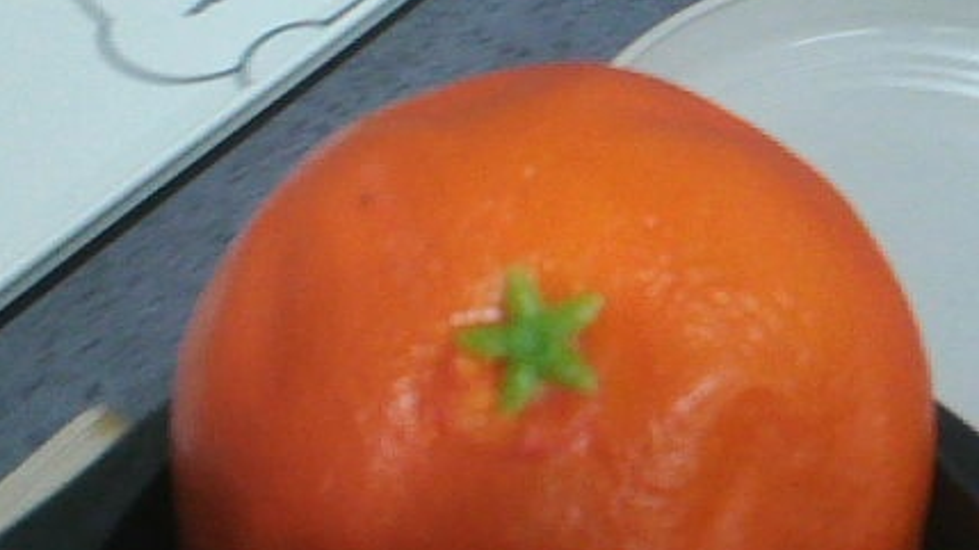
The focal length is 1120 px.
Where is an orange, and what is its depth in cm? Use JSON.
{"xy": [555, 421], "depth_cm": 8.0}
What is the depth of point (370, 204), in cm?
9.2
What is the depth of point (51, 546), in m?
0.081
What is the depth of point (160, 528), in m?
0.092
